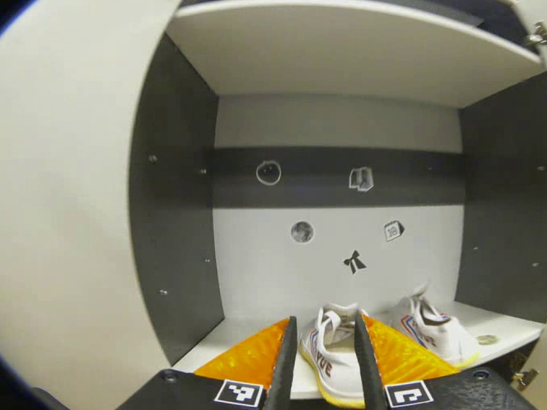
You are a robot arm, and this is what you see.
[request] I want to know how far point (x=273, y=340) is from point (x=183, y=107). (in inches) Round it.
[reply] They're about 13 inches apart.
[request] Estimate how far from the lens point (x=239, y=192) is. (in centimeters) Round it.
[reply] Somewhere near 44 centimeters.
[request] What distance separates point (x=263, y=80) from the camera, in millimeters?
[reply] The camera is 380 millimeters from point (x=263, y=80).
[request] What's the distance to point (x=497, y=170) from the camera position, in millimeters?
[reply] Roughly 294 millimeters from the viewpoint.
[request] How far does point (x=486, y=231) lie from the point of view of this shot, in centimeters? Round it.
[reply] I'd estimate 32 centimeters.
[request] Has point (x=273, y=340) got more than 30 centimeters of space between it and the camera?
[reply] No.
